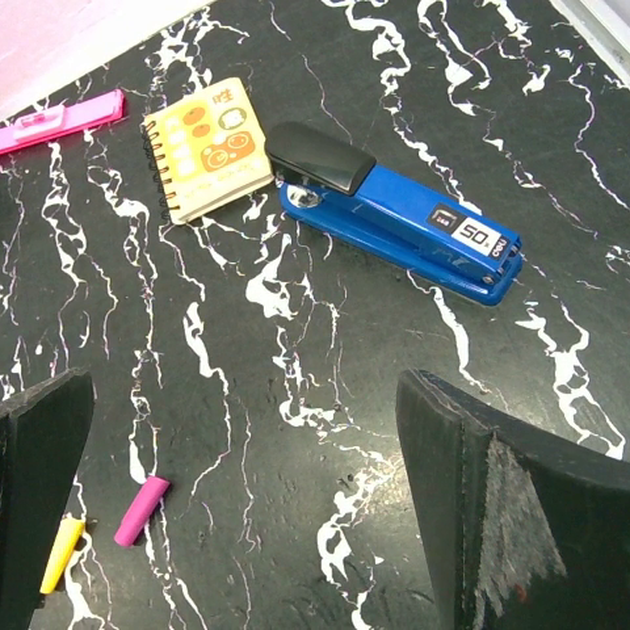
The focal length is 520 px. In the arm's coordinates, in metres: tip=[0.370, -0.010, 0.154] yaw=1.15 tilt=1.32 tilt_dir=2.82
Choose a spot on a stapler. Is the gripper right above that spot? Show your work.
Stapler: at (336, 189)
Going straight down, the gripper lands at: (346, 454)
Gap right in the image ~ 0.016 m
Gap up in the image ~ 0.126 m
Image right, in the arm's axes = (cos(yaw), sin(yaw)) = (cos(1.15), sin(1.15)) = (0.408, 0.913)
Image up, in the arm's axes = (-sin(yaw), cos(yaw)) = (-0.913, 0.408)
Move = gap right * image right + gap up * image up = 0.016 * (0.408, 0.913) + 0.126 * (-0.913, 0.408) = (-0.109, 0.066) m
Target = tip + move = (0.370, -0.010) + (-0.109, 0.066) = (0.261, 0.056) m
Distance to move = sqrt((-0.109)**2 + 0.066**2) = 0.127 m
Lined up (within 0.02 m)? 0.127 >= 0.02, so no
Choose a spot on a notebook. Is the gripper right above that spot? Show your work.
Notebook: at (205, 138)
Going straight down, the gripper lands at: (346, 454)
Gap right in the image ~ -0.082 m
Gap up in the image ~ 0.225 m
Image right, in the arm's axes = (cos(yaw), sin(yaw)) = (cos(1.15), sin(1.15)) = (0.408, 0.913)
Image up, in the arm's axes = (-sin(yaw), cos(yaw)) = (-0.913, 0.408)
Move = gap right * image right + gap up * image up = -0.082 * (0.408, 0.913) + 0.225 * (-0.913, 0.408) = (-0.239, 0.017) m
Target = tip + move = (0.370, -0.010) + (-0.239, 0.017) = (0.131, 0.007) m
Distance to move = sqrt((-0.239)**2 + 0.017**2) = 0.240 m
Lined up (within 0.02 m)? 0.240 >= 0.02, so no
